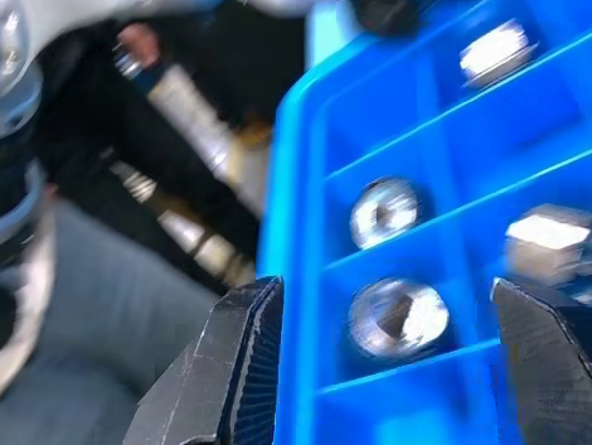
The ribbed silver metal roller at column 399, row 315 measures 3.6 centimeters across.
